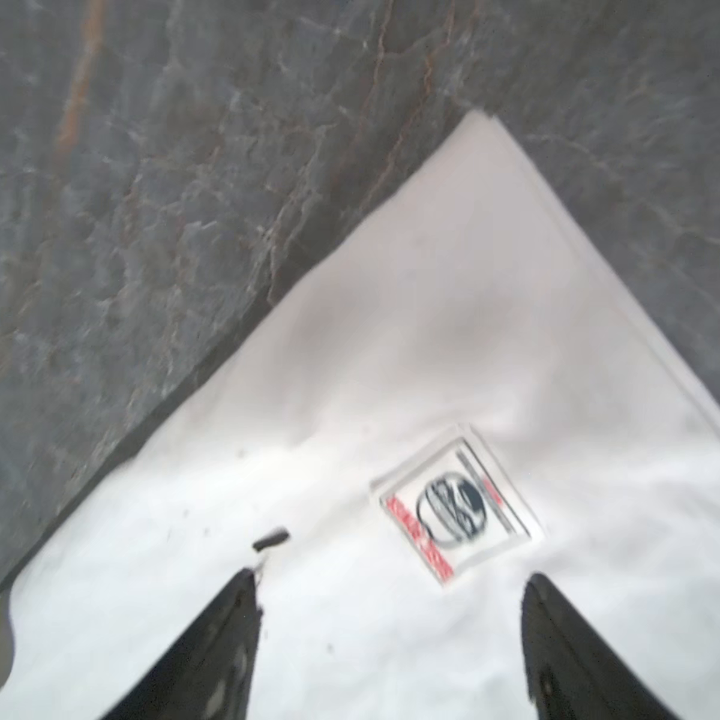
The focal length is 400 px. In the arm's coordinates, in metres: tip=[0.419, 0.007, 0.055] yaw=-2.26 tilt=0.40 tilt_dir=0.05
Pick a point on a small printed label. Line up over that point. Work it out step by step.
Small printed label: at (457, 510)
Spot straight below the gripper: (423, 499)
Offset right in the image ~ 0.012 m
Offset up in the image ~ -0.002 m
Image right, in the arm's axes = (cos(yaw), sin(yaw)) = (cos(-2.26), sin(-2.26)) = (-0.636, -0.772)
Image up, in the arm's axes = (-sin(yaw), cos(yaw)) = (0.772, -0.636)
Move = offset right * image right + offset up * image up = 0.012 * (-0.636, -0.772) + (-0.002) * (0.772, -0.636) = (-0.009, -0.008) m
Target = tip + move = (0.419, 0.007) + (-0.009, -0.008) = (0.410, -0.001) m
Length of the move = sqrt((-0.009)**2 + (-0.008)**2) = 0.012 m
Lined up before the move (within 0.02 m)? 0.012 < 0.02, so yes
